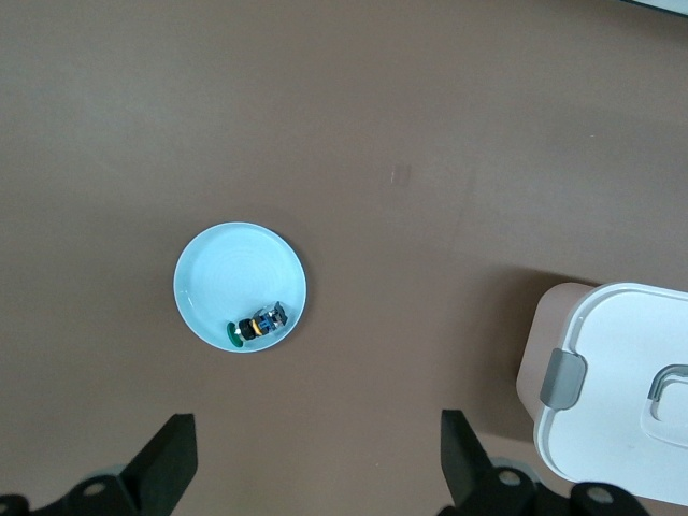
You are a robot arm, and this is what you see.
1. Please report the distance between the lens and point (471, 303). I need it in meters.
roughly 0.60 meters
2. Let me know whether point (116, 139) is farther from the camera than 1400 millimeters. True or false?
false
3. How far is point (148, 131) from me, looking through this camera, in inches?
roughly 23 inches
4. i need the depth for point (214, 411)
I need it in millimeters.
roughly 625 millimeters
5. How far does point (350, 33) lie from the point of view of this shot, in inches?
roughly 22 inches
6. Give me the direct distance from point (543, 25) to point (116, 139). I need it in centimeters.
roughly 60 centimeters
